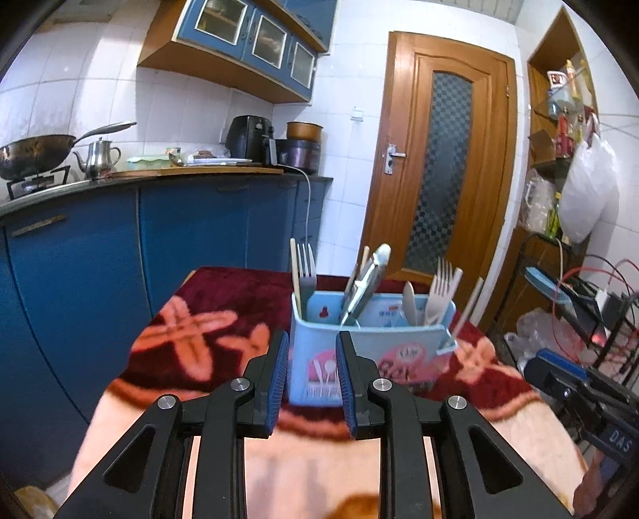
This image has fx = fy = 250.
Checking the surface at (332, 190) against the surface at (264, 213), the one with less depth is the surface at (264, 213).
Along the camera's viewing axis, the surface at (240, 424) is 65mm out.
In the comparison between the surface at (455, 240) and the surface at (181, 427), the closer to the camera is the surface at (181, 427).
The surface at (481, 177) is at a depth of 1102mm.
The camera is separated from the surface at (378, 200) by 1347mm.
